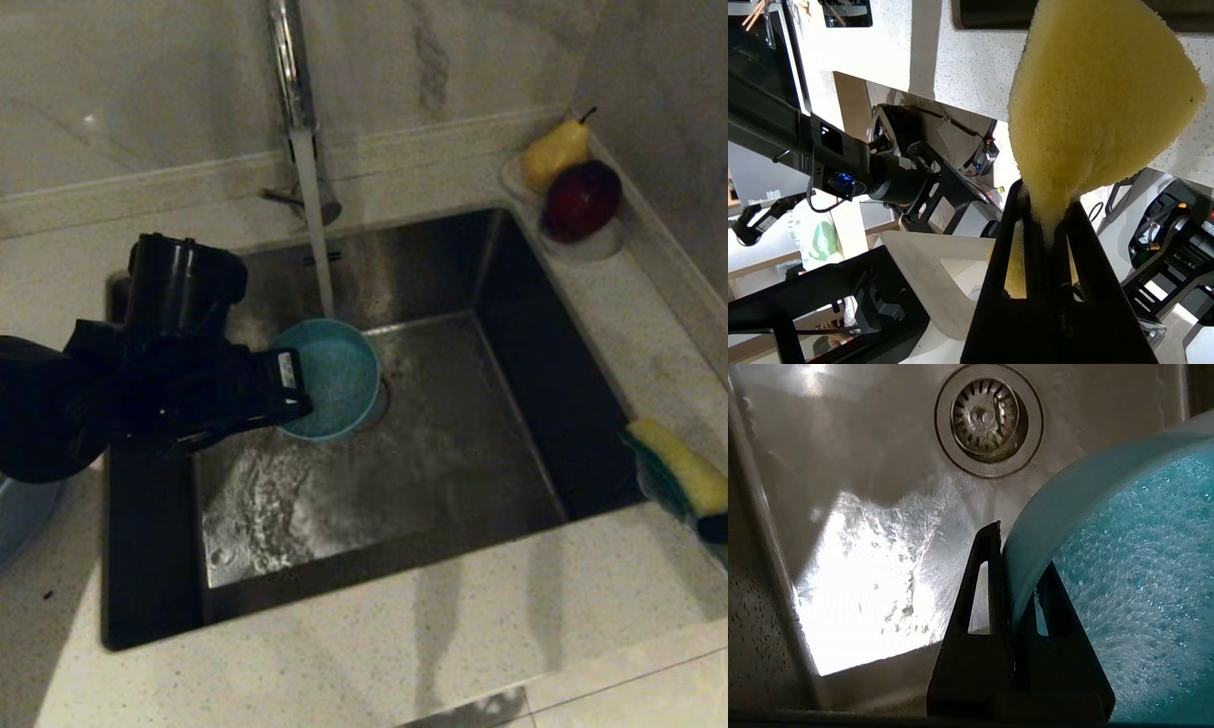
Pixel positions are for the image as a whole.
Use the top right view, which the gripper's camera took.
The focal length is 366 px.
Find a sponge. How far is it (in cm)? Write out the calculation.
Location: (1095, 97)
Edges: (1012, 150), (1165, 22)
Apparent span = sqrt((1165 - 1012)^2 + (150 - 22)^2) = 199 px
True span ≈ 5.2 cm
Depth = focal length * true span / apparent span = 366 * 5.2 / 199 = 9.6 cm
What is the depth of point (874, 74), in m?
0.738
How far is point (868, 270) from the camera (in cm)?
30.5
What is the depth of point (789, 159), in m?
0.455
